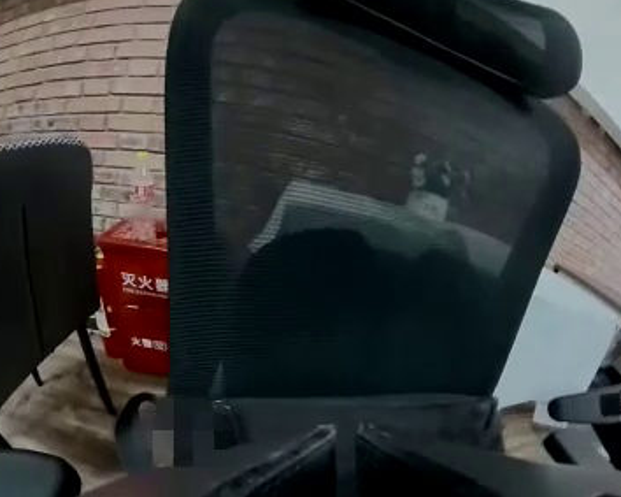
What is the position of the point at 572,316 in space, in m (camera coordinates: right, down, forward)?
(0.521, 0.113, 0.369)

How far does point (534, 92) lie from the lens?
248mm

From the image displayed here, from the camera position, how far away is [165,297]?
0.74m

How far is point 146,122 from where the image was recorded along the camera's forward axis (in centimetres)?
75.5

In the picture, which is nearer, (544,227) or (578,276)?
(544,227)

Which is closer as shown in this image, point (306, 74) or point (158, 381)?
point (306, 74)

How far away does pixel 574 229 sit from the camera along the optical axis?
91.9 centimetres

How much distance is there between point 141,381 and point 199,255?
0.90m

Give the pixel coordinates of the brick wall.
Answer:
(21, 83)

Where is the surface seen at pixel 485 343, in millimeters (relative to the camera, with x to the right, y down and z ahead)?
(231, 119, 289)

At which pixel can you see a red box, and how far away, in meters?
[137,302], 0.742 meters

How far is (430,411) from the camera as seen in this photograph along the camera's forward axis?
27.5 centimetres

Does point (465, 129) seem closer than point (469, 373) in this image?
Yes

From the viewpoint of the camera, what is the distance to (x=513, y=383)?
436mm

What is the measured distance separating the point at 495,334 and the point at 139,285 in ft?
2.87

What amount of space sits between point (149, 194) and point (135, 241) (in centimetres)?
14.4

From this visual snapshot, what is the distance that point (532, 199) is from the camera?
0.892 ft

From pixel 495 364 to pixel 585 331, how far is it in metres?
0.35

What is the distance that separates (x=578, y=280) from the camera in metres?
0.94
